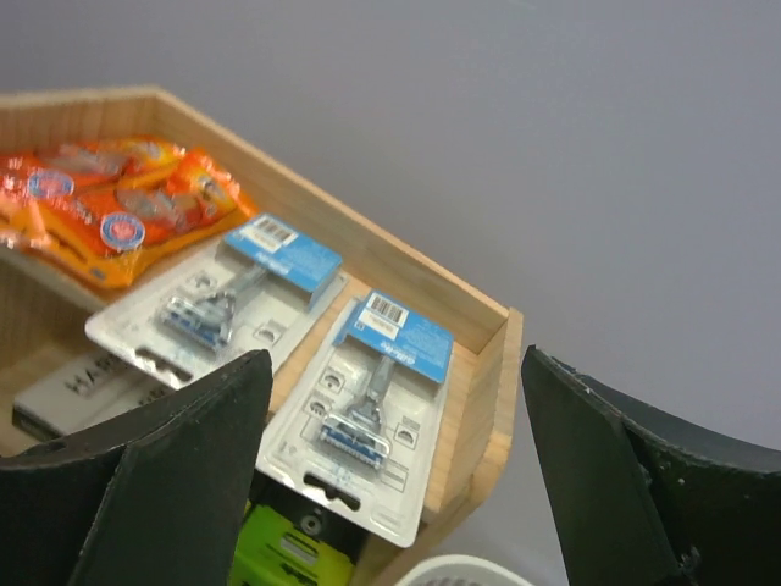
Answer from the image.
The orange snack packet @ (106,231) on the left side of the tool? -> yes
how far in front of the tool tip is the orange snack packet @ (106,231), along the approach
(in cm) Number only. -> 14.6
